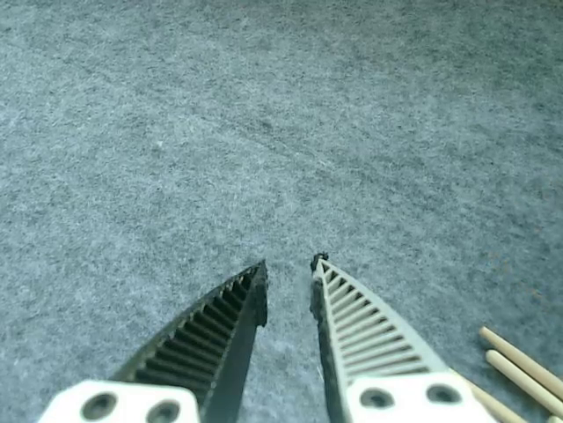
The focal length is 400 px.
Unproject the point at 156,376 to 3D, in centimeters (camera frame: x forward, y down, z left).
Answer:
(8.2, 3.4, 2.6)

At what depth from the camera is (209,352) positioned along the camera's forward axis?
9.2cm

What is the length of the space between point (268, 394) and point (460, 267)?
0.102m

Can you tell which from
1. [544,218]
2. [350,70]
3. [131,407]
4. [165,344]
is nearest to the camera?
[131,407]

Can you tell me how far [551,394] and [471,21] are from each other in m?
0.227

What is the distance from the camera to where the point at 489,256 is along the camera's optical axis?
7.26 inches

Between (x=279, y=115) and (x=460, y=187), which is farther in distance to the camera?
(x=279, y=115)

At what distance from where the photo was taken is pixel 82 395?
74 millimetres

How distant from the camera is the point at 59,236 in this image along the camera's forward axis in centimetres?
19.3

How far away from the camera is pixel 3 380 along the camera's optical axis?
16.2cm

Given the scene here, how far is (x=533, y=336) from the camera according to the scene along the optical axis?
16.7 centimetres

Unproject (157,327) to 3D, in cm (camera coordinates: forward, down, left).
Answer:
(17.1, 5.0, 5.3)

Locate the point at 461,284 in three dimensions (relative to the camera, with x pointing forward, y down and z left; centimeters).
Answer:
(17.9, 3.3, -8.1)

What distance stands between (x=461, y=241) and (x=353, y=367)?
0.436 ft

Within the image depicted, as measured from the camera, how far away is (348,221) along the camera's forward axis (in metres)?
0.194

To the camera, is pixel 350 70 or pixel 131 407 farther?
pixel 350 70

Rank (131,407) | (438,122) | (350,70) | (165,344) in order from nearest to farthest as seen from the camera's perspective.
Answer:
(131,407), (165,344), (438,122), (350,70)

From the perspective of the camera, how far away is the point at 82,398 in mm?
73

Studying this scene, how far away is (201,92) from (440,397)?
0.211 metres

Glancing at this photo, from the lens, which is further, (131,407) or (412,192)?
(412,192)

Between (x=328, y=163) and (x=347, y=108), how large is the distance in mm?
40

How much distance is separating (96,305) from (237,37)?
0.184 metres

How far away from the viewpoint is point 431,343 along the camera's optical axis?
0.167 m
